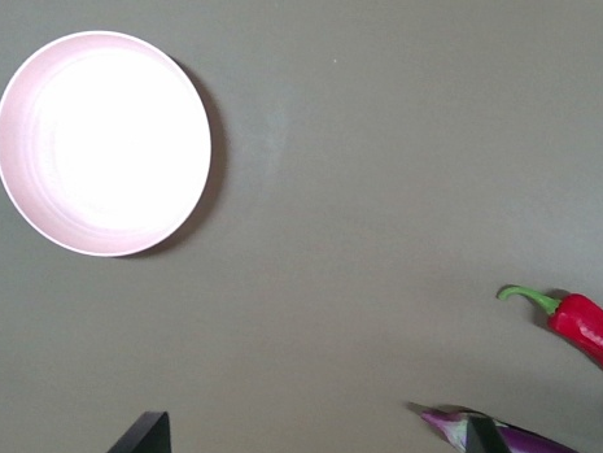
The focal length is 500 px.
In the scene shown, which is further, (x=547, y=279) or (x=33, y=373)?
(x=33, y=373)

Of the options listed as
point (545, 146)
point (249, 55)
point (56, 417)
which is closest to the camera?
point (545, 146)

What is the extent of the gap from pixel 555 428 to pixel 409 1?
0.420 meters

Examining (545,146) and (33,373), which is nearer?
(545,146)

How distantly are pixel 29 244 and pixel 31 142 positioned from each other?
98 mm

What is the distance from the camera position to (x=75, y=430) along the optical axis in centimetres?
51.2

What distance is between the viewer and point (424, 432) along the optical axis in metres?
0.464

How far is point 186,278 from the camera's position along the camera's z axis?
490 millimetres

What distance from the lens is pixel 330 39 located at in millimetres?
463

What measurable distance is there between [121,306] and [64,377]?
9.4cm

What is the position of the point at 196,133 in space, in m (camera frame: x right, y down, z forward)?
(-0.093, -0.084, 0.469)

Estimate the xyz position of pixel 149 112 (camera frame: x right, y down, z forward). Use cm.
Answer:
(-13.8, -10.4, 48.2)

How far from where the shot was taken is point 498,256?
449 millimetres

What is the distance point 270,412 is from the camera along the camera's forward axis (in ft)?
1.588

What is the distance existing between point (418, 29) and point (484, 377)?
1.071 feet

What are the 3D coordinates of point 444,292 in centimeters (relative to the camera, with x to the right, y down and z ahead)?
(13.3, 6.2, 45.7)

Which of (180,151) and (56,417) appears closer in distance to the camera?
(180,151)

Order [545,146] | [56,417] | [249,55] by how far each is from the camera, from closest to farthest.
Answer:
1. [545,146]
2. [249,55]
3. [56,417]

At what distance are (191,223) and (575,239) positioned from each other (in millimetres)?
358

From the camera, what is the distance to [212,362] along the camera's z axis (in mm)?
490

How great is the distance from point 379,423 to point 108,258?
305 millimetres

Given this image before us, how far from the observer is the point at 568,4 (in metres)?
0.432

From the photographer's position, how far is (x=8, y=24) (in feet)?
1.656
